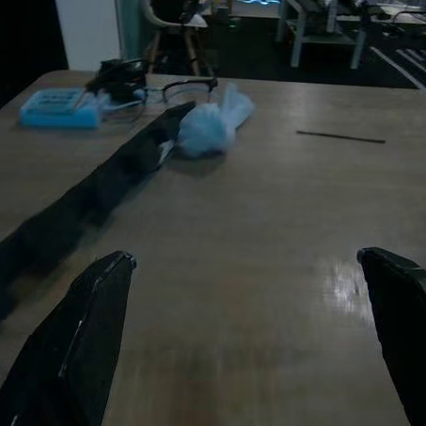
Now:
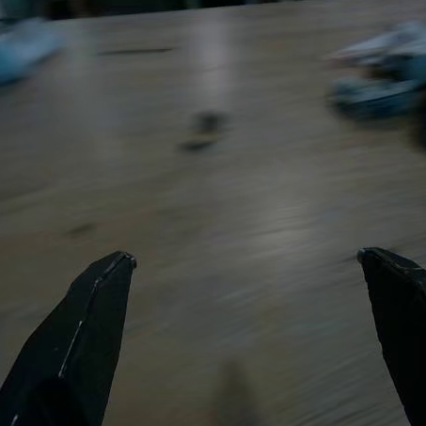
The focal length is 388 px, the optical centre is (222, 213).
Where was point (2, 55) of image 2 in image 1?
[212, 127]
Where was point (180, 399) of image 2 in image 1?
out of view
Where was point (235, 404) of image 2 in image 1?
out of view
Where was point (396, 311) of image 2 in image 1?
on the gripper
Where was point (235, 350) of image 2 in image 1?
out of view
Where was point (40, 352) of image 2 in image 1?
on the gripper
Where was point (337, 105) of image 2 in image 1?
out of view
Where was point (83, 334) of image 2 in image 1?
on the gripper
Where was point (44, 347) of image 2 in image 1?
on the gripper
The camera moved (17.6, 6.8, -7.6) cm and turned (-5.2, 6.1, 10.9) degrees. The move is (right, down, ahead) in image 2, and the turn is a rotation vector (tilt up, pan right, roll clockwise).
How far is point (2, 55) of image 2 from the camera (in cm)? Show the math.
In image 1: (212, 127)
Lens distortion: small
With the camera's turn undone = (212, 127) rotated by (5.2, -6.1, -10.9) degrees = (150, 96)
Parallax in x = 150 - 2 = 148 px
Pixels from centre = 150 - 222 = -72 px
Depth = (focal length * move right - pixels from centre * move ahead) / parallax = (388 * 17.6 - (-72) * (-7.6)) / 148 = (6828.8 - 547.2) / 148 = 6281.6 / 148 = 42.4 cm
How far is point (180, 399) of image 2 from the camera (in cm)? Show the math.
In image 1: out of view, so can't triangulate
Estimated depth: about 16.2 cm
